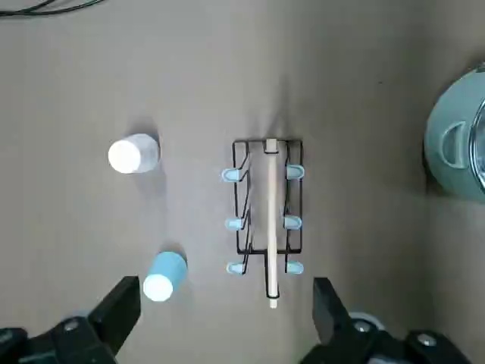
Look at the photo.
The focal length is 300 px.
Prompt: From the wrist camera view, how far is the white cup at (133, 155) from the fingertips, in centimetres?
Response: approx 39.8 centimetres

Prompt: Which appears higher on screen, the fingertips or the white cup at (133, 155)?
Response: the white cup at (133, 155)

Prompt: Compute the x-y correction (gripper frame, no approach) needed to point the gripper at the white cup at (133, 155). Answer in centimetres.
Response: 18.4 centimetres to the left; 5.9 centimetres up

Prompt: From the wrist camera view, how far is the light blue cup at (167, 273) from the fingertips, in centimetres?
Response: approx 42.1 centimetres

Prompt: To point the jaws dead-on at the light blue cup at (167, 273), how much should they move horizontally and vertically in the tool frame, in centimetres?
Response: 13.8 centimetres to the left; 15.8 centimetres down

